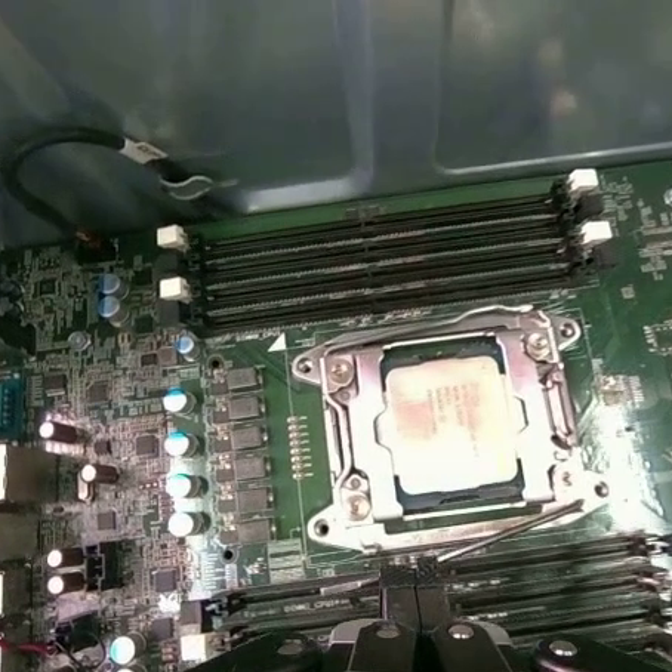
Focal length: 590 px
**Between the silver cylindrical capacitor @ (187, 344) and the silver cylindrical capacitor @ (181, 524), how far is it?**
about 61 mm

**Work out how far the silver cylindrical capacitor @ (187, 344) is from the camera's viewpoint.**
about 204 mm

